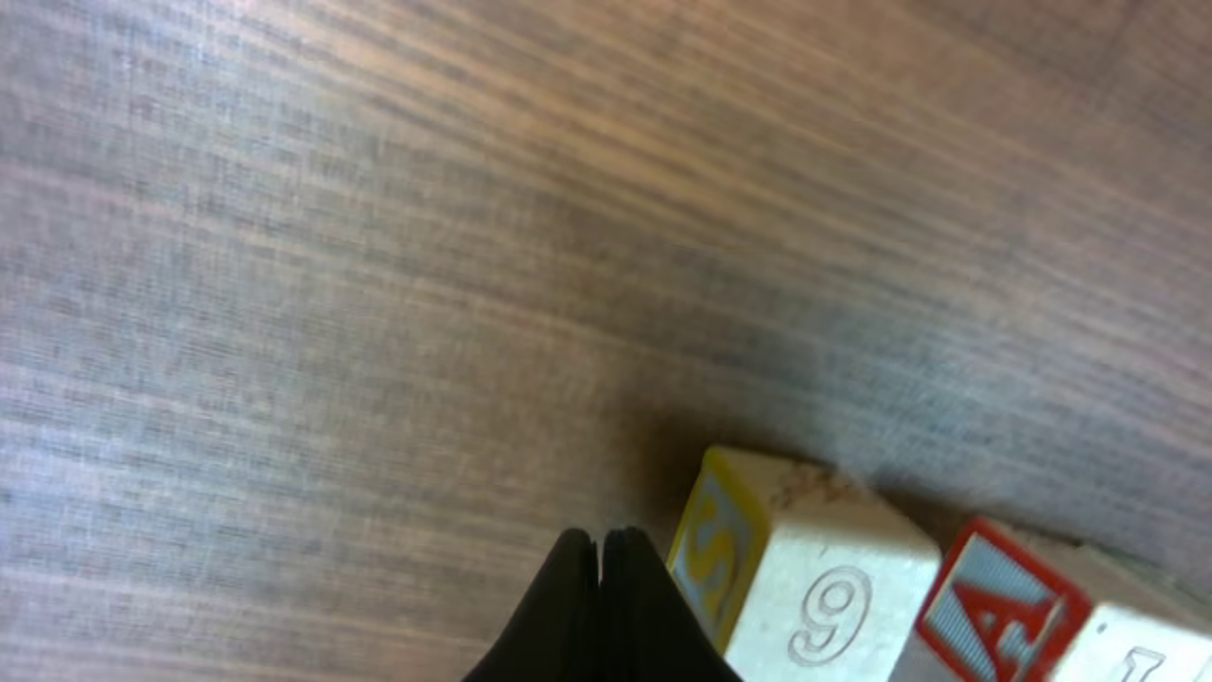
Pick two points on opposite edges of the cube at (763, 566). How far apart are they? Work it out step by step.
Real size ~ 4.0 cm
Endpoints: (678, 534), (912, 622)
Apparent size = sqrt((912 - 678)**2 + (622 - 534)**2) = 250 px
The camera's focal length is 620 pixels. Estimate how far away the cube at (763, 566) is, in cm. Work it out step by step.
Distance from the camera = focal length * real size / apparent size = 620 * 4.0 / 250 = 9.9 cm
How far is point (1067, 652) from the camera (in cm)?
10.6
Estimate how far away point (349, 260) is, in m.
0.099
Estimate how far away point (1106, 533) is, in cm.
13.9
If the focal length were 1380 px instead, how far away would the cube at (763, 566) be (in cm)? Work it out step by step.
Distance from the camera = focal length * real size / apparent size = 1380 * 4.0 / 250 = 22.1 cm
